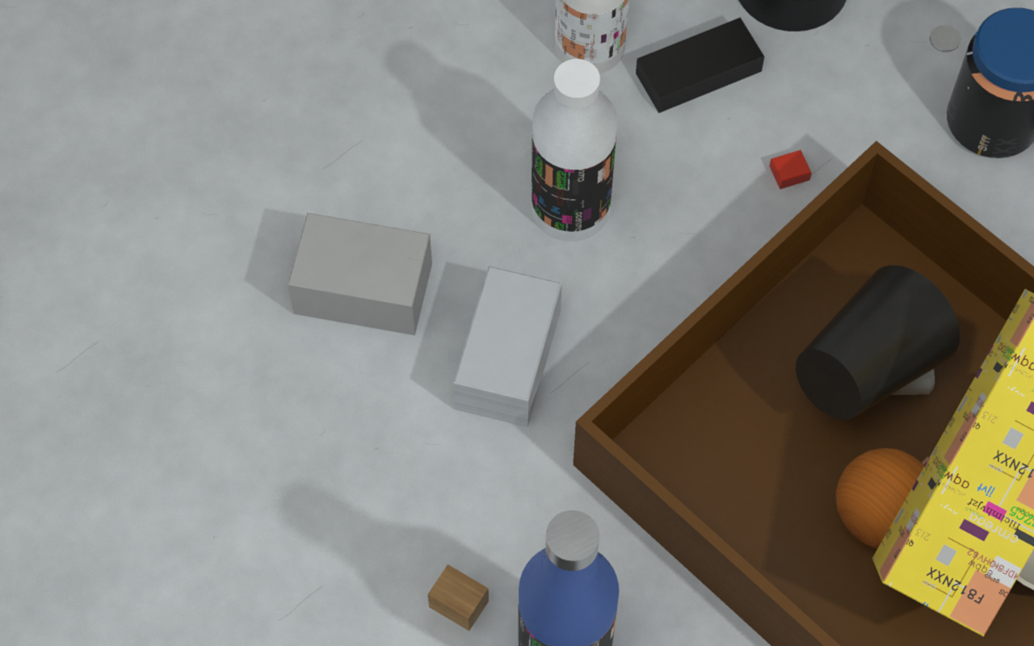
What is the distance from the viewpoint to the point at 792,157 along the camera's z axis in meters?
1.543

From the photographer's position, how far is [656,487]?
4.471 feet

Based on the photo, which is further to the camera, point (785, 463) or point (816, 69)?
point (816, 69)

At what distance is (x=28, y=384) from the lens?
147.6 centimetres

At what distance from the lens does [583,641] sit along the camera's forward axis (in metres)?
1.263

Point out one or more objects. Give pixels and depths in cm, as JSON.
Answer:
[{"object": "bottle", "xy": [573, 154], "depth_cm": 141.8}]

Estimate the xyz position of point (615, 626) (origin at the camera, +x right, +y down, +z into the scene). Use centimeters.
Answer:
(6.5, 20.0, 140.0)

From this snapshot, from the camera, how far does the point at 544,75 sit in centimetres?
158.8

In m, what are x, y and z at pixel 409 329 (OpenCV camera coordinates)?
(-0.075, 0.005, 1.486)

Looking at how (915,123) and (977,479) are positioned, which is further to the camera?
(915,123)

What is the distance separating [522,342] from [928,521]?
309 millimetres

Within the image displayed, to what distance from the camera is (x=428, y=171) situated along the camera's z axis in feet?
5.091

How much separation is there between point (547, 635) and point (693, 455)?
0.238 metres

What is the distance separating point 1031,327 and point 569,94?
33.1cm

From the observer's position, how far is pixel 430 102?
1578mm

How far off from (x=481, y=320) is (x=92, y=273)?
0.948ft

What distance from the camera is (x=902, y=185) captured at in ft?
4.842

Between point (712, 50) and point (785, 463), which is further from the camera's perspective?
point (712, 50)
